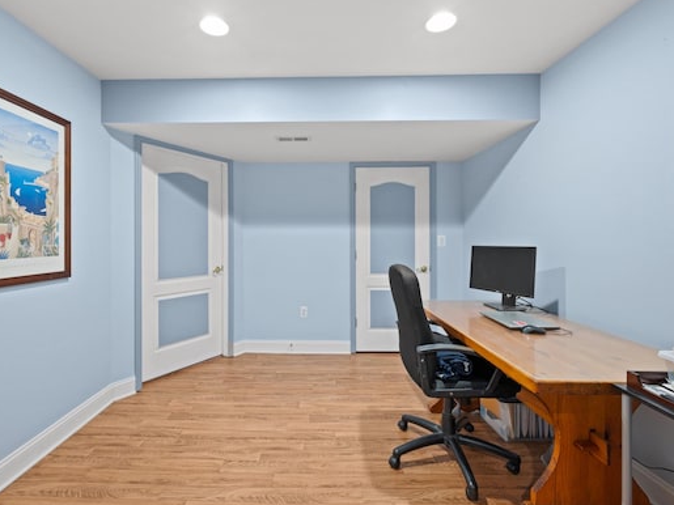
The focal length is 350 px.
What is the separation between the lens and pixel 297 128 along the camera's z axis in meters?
2.64

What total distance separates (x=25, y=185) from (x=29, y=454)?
1.48 meters

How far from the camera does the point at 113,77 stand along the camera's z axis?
2396 millimetres

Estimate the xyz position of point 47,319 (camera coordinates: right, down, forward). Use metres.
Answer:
(-1.73, 0.40, 1.94)

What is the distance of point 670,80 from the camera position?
1678 mm

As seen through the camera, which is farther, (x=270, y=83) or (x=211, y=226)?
(x=211, y=226)

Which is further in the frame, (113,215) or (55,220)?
(113,215)

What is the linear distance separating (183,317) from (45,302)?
138 centimetres

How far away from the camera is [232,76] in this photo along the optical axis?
2412 millimetres

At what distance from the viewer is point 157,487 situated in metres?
1.73

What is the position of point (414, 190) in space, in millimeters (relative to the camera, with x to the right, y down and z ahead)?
(824, -688, 3871)

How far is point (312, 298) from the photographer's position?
384cm

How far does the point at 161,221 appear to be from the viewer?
3003 mm

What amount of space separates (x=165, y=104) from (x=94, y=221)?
101 centimetres

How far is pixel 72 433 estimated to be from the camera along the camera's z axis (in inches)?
84.4

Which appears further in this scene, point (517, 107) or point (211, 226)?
point (211, 226)

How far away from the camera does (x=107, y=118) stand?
243cm

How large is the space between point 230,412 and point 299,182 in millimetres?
2343

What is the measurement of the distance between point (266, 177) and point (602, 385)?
3.24 meters

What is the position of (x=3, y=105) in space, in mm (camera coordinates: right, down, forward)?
(-1705, -752, 1605)

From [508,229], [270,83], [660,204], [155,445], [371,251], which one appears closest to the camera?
[660,204]

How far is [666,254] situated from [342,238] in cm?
257

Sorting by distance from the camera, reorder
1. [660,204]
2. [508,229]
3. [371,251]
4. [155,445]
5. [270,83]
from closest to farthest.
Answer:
[660,204]
[155,445]
[270,83]
[508,229]
[371,251]
